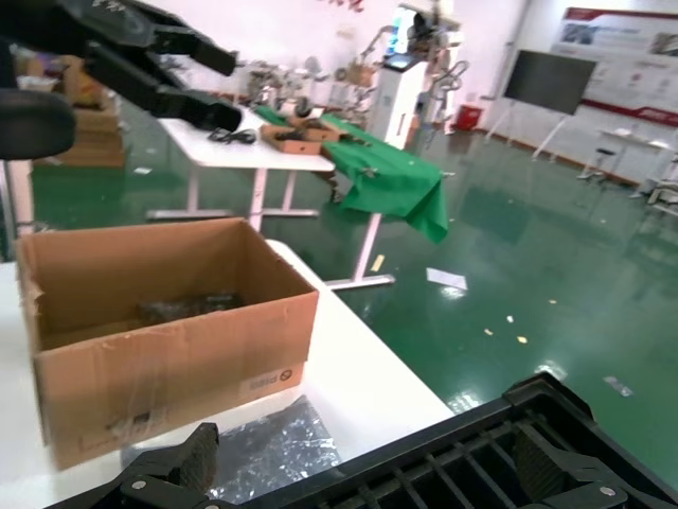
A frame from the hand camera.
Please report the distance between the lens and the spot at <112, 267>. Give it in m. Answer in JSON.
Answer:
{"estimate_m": 0.606}
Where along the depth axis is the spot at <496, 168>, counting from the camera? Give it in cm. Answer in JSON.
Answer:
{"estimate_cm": 665.9}
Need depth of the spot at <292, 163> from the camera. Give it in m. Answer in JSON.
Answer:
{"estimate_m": 1.690}
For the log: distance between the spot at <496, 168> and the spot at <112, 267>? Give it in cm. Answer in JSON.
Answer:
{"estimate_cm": 683.7}
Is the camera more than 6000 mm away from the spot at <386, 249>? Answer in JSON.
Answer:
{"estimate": false}
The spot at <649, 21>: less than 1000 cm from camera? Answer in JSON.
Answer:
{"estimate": true}
